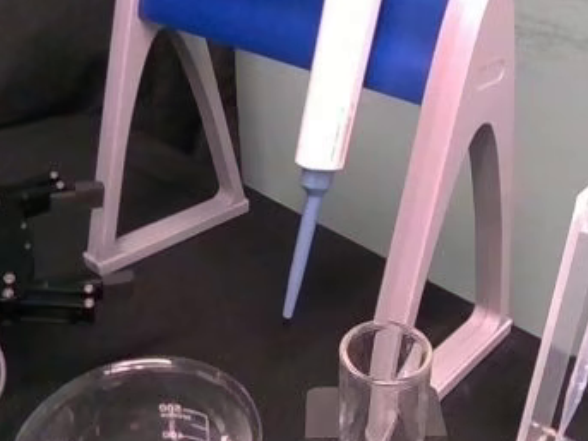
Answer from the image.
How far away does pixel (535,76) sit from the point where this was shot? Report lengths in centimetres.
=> approximately 75.9 cm
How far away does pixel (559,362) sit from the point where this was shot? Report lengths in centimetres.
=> approximately 36.6 cm
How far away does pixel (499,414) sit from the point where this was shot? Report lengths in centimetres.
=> approximately 45.1 cm
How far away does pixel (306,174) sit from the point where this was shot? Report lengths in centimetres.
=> approximately 38.0 cm
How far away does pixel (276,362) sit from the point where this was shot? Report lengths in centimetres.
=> approximately 49.7 cm
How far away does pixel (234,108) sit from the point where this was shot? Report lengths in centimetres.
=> approximately 100.9 cm
